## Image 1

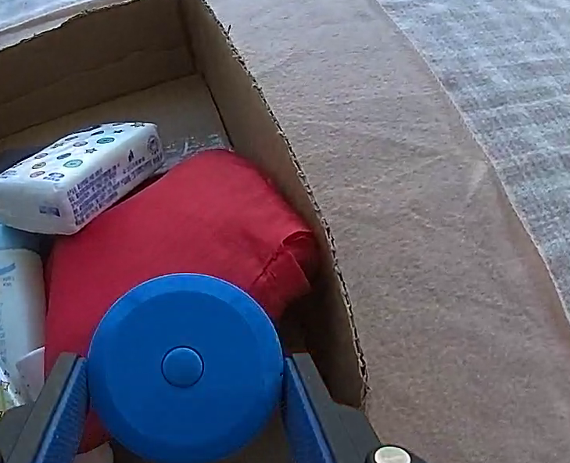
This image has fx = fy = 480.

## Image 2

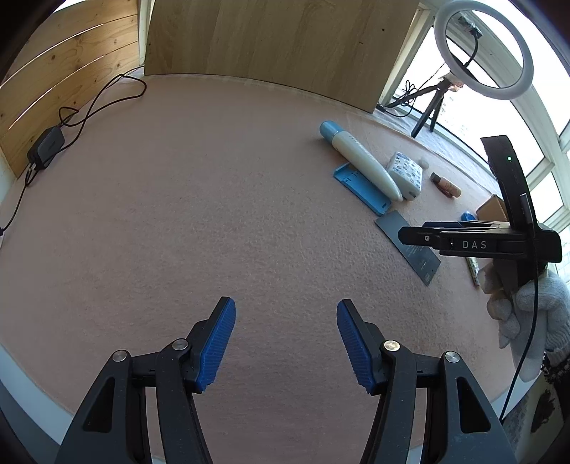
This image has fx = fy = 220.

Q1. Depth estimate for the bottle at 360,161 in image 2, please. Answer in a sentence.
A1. The camera sees the bottle at 360,161 in image 2 at a depth of 0.242 meters.

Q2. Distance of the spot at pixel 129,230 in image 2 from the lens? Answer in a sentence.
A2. From the lens, the spot at pixel 129,230 in image 2 is about 0.164 meters away.

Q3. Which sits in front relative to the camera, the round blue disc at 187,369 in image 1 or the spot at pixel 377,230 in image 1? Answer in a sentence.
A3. Of the round blue disc at 187,369 in image 1 and the spot at pixel 377,230 in image 1, the one in front from the camera's view is the round blue disc at 187,369 in image 1.

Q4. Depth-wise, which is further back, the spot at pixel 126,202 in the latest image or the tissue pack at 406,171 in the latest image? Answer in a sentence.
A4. Of the pair the spot at pixel 126,202 in the latest image and the tissue pack at 406,171 in the latest image, the one farther out is the tissue pack at 406,171 in the latest image.

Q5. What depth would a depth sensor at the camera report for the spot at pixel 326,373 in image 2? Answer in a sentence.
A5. Along the camera's viewing axis, the spot at pixel 326,373 in image 2 is 0.148 meters out.

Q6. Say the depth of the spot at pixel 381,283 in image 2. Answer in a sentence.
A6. Looking through the camera, the spot at pixel 381,283 in image 2 is about 0.198 meters away.

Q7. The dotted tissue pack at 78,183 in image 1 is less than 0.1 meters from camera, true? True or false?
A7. False.

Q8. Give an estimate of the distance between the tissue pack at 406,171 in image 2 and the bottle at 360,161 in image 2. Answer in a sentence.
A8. Measured in 3D, the distance from the tissue pack at 406,171 in image 2 to the bottle at 360,161 in image 2 is 0.080 meters.

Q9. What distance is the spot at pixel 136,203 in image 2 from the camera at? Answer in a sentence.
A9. The camera is separated from the spot at pixel 136,203 in image 2 by 0.178 meters.

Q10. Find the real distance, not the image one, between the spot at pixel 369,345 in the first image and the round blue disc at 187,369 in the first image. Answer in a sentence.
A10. Measured in 3D, the distance from the spot at pixel 369,345 in the first image to the round blue disc at 187,369 in the first image is 0.116 meters.

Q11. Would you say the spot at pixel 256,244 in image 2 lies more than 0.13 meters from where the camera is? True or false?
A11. True.

